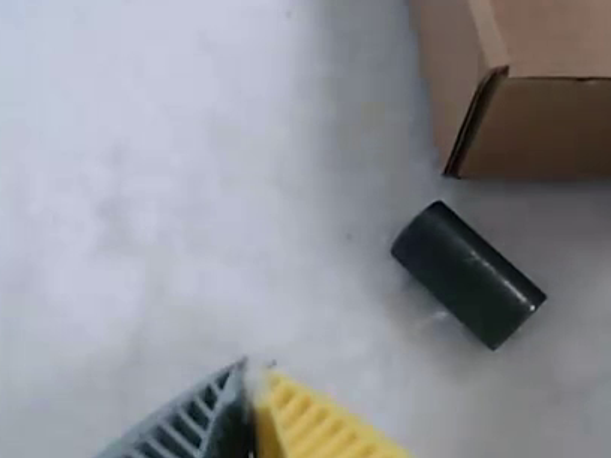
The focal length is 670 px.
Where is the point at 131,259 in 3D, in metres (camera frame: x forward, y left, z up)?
(0.183, 0.048, -0.008)

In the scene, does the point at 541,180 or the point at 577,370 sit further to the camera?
the point at 541,180

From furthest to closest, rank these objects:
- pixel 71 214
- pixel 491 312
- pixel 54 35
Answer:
pixel 54 35
pixel 71 214
pixel 491 312

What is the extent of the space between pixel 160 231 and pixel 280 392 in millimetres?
81

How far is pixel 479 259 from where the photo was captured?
16.4 centimetres

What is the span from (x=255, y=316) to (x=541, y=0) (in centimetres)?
13.3

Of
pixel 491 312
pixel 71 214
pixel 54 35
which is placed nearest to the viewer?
pixel 491 312

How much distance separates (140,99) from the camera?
206 mm

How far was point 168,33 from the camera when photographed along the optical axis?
0.22 metres

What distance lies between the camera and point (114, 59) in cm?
21.3

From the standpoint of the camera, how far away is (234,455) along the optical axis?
0.367ft

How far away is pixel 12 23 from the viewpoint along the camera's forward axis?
221 mm

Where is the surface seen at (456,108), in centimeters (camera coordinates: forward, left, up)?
(17.3, -3.8, 3.1)

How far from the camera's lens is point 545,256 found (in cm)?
18.1

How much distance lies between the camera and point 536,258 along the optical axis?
181 mm

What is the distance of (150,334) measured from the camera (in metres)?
0.17

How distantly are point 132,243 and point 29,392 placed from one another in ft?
0.15

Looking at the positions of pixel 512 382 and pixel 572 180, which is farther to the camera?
pixel 572 180

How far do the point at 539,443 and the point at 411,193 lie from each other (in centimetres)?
7.2

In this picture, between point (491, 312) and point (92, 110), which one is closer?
point (491, 312)

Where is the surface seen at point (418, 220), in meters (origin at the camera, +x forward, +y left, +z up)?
(0.169, -0.028, 0.002)

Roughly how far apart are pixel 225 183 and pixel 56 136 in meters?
0.05

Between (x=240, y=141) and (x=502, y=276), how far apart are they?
8.4 cm
